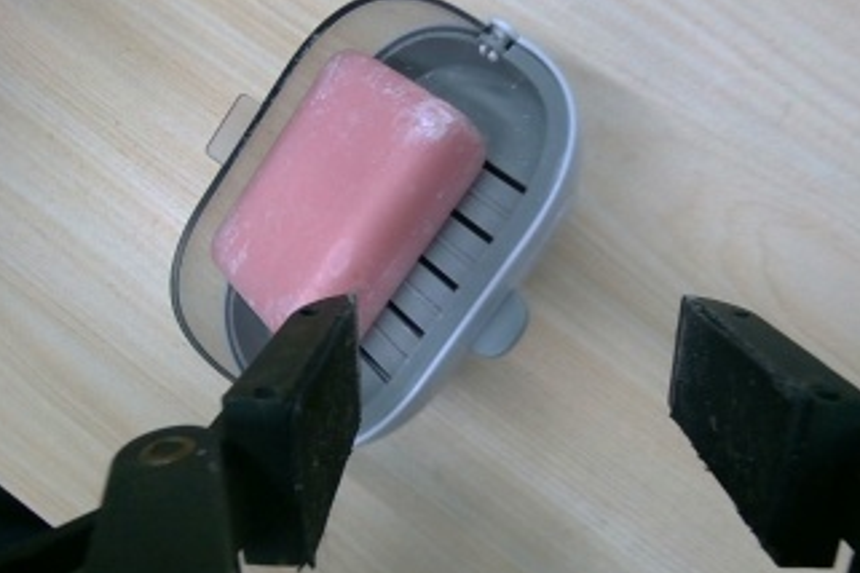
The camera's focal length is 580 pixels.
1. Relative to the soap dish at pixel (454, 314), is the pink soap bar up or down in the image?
up
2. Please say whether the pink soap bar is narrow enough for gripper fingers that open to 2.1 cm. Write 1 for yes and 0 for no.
0
